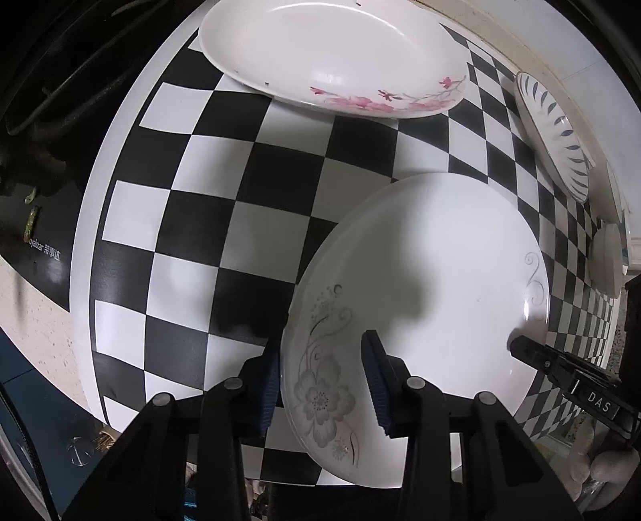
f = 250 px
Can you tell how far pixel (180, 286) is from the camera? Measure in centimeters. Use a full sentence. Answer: From the viewpoint of this photo, pixel (180, 286) is 12.4 centimetres away.
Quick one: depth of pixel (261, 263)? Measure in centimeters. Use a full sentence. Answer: The scene depth at pixel (261, 263) is 13.2 centimetres.
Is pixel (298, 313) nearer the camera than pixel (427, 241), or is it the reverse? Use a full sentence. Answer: Between pixel (298, 313) and pixel (427, 241), the one closer to the camera is pixel (298, 313).
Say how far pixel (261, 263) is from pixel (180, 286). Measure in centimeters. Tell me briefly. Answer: Straight-line distance, pixel (261, 263) to pixel (180, 286): 5.1 centimetres.
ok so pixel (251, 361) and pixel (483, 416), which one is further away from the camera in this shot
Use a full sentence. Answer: Between pixel (251, 361) and pixel (483, 416), the greater distance from the camera belongs to pixel (251, 361).
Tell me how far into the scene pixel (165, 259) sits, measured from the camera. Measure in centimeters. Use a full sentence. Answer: The photo places pixel (165, 259) at a depth of 12.2 centimetres.
